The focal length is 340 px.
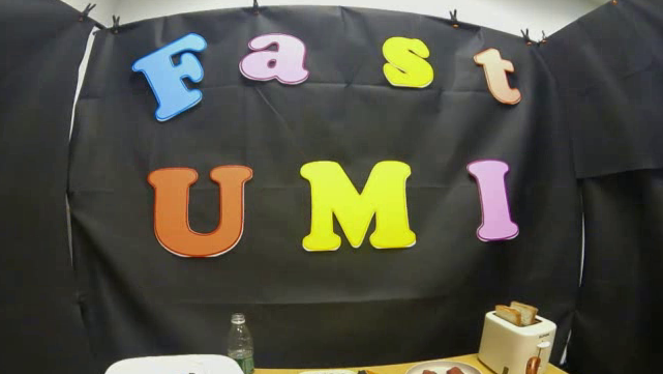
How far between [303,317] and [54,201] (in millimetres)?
844

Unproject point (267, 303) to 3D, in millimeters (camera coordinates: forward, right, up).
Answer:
(857, -176, -366)

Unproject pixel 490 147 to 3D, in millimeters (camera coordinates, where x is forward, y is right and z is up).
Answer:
(991, 522, 161)

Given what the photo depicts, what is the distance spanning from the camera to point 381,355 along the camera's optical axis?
0.869 meters

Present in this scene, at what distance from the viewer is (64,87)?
0.772 meters

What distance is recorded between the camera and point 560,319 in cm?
80.8

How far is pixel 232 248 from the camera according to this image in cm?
87.7

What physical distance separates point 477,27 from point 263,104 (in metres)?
0.936

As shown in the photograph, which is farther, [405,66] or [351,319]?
[405,66]

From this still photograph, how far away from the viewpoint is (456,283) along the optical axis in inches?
36.79

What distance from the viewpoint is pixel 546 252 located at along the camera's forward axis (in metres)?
0.924

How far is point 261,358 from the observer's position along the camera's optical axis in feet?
2.668

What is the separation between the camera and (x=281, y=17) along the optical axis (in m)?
1.051

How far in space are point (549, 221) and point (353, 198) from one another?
2.241 ft

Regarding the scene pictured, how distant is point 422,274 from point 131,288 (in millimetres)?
868

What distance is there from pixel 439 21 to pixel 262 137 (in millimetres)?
870

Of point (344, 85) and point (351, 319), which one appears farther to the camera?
point (344, 85)

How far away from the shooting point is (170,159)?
2.955 feet

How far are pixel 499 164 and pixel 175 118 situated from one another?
1.034 m

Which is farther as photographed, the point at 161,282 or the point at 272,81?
the point at 272,81

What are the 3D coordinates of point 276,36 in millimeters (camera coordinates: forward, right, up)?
(1026, -167, 595)
